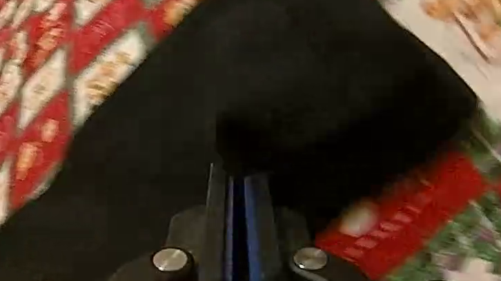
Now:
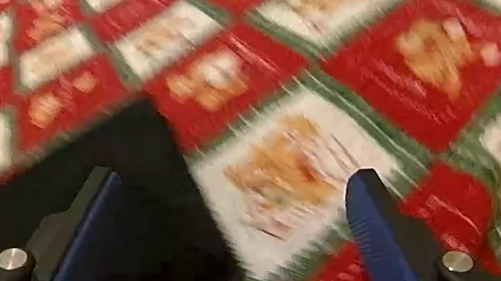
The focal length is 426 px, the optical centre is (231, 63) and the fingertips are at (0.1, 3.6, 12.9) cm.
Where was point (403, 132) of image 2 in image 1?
out of view
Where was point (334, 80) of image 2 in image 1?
out of view
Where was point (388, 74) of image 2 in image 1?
out of view
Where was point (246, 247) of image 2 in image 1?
[478, 84]
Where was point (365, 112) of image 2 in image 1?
out of view
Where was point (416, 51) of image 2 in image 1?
out of view
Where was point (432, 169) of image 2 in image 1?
out of view
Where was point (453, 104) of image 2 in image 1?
out of view
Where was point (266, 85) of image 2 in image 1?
out of view
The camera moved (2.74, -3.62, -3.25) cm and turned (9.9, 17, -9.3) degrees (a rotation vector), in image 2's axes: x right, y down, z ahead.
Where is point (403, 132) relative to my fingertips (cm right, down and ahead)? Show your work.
Same point in image 1: out of view, so can't triangulate
Depth by eye ≈ 16.2 cm
Right of the camera ≈ 7.0 cm
Down from the camera ≈ 2.8 cm
Offset = (right, down, depth) − fingertips = (7.0, 2.8, 16.2) − (0.1, 3.6, 12.9) = (6.9, -0.8, 3.3) cm
Between the fingers? no
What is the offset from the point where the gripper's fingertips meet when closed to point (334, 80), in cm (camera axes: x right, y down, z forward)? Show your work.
Same point in image 1: out of view, so can't triangulate
Depth by eye ≈ 20.8 cm
Right of the camera = (x − centre x) × depth / focal length = (334 − 231) × 20.8 / 426 = 5.0 cm
Down from the camera = (y − centre y) × depth / focal length = (80 − 63) × 20.8 / 426 = 0.8 cm
Offset = (right, down, depth) − fingertips = (5.0, 0.8, 20.8) − (0.1, 3.6, 12.9) = (4.9, -2.8, 7.9) cm
Between the fingers? no
